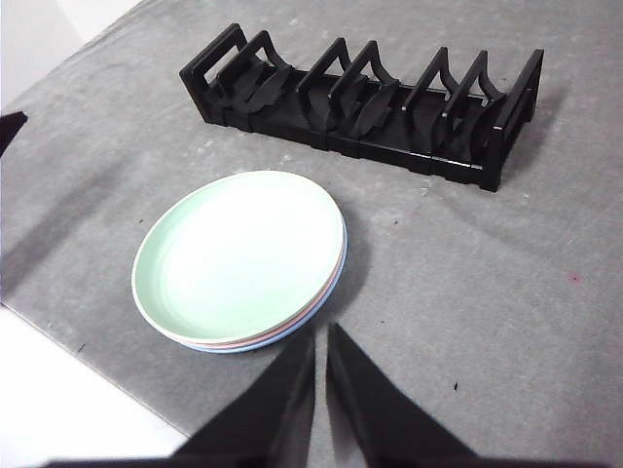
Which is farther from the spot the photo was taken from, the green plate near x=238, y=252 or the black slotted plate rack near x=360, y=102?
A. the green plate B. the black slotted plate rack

B

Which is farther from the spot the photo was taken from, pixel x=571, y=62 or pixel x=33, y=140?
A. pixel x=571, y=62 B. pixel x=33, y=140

B

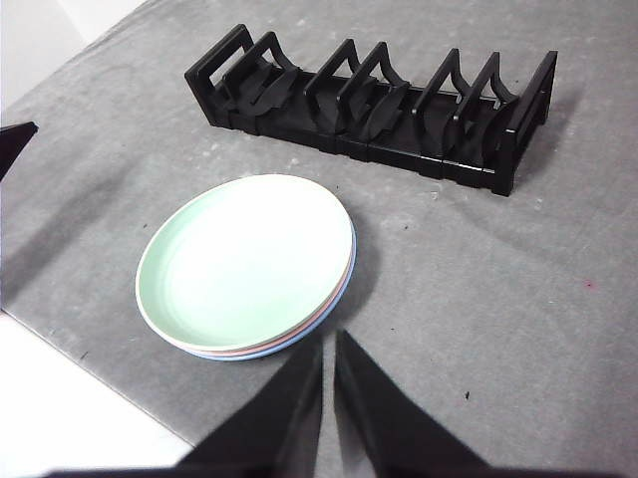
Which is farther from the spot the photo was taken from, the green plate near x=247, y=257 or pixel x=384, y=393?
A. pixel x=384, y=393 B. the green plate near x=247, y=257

B

